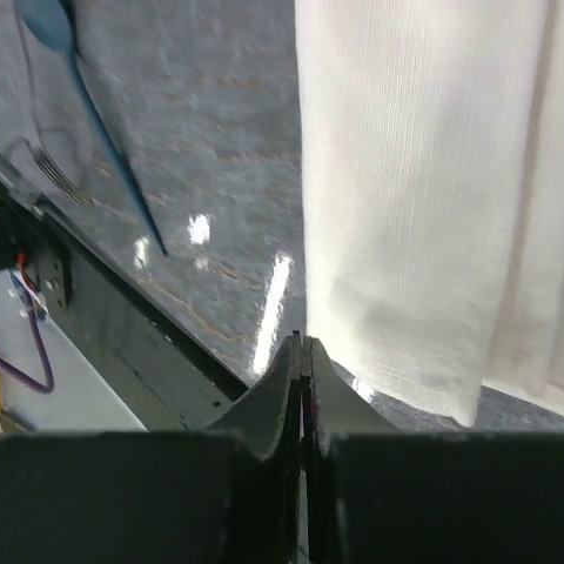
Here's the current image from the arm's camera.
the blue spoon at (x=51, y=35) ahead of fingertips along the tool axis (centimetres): 20.3
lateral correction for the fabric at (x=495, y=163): right
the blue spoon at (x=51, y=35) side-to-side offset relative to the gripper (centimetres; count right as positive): -14.8
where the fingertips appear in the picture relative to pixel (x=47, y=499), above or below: above
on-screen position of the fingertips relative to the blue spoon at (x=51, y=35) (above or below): below
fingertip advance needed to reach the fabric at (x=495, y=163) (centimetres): 3.4
